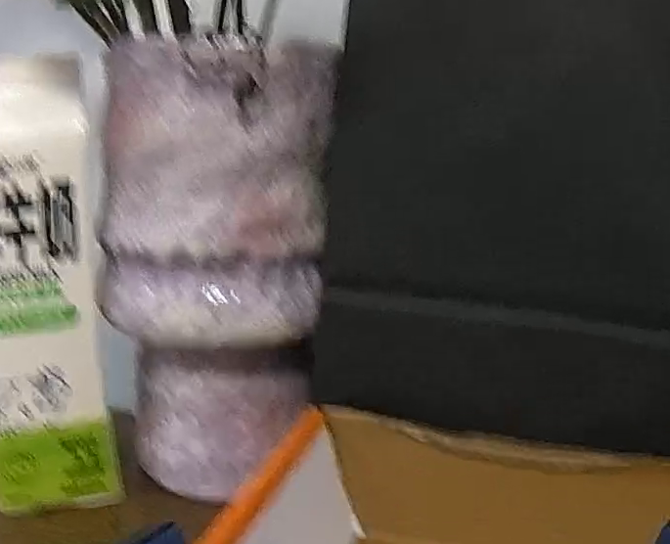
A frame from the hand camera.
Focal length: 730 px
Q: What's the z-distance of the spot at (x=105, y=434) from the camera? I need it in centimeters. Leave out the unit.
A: 36.2
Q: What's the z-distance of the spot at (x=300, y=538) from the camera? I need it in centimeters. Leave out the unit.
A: 28.3
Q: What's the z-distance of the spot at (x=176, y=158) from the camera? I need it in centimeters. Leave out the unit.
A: 32.2
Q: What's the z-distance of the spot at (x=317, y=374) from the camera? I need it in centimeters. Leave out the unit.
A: 33.9
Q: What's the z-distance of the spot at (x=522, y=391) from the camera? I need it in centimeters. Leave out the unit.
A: 31.2
